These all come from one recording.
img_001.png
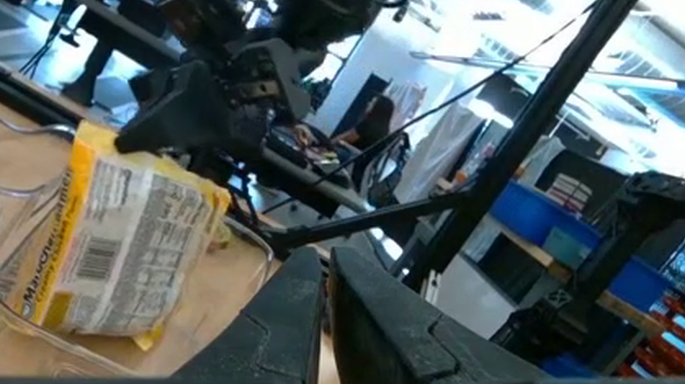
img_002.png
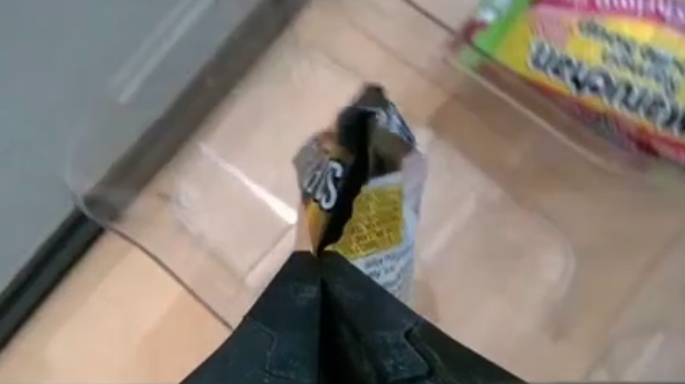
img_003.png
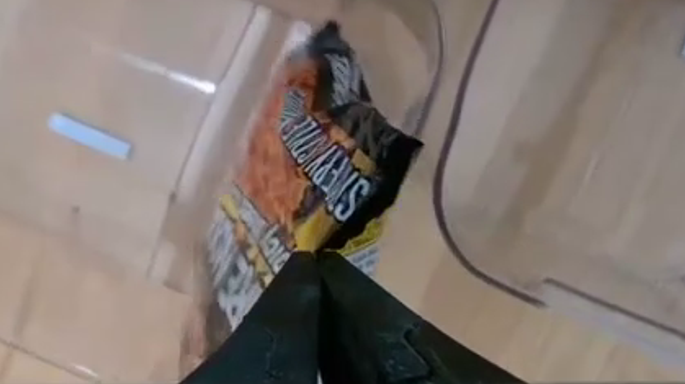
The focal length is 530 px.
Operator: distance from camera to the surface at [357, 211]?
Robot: Its depth is about 100 mm.
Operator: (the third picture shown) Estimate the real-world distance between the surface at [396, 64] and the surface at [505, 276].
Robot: Estimated: 114 mm.
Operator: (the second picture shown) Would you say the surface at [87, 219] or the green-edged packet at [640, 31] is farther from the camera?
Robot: The surface at [87, 219] is farther.
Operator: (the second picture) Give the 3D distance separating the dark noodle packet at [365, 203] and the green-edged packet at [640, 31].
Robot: Approximately 226 mm.
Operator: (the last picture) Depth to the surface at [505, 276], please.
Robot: It's about 265 mm away.
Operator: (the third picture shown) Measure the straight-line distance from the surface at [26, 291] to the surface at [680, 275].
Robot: Roughly 323 mm in a straight line.
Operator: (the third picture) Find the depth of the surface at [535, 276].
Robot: I'd say 266 mm.
